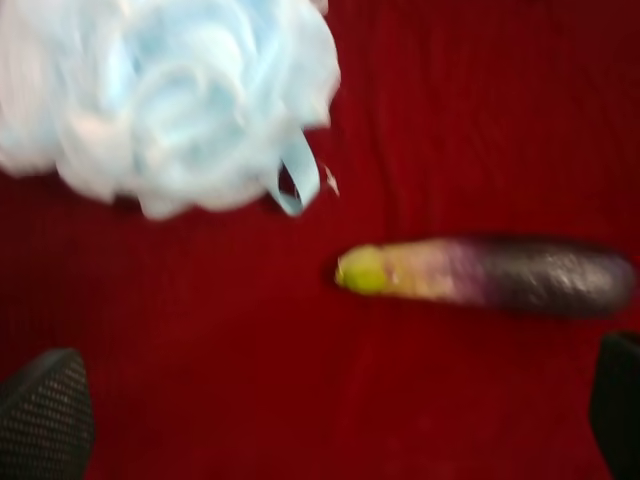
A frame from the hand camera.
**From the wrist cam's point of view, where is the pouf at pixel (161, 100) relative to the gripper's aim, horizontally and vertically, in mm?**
left: 66 mm, then up: 27 mm

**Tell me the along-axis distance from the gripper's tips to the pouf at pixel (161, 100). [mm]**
147 mm

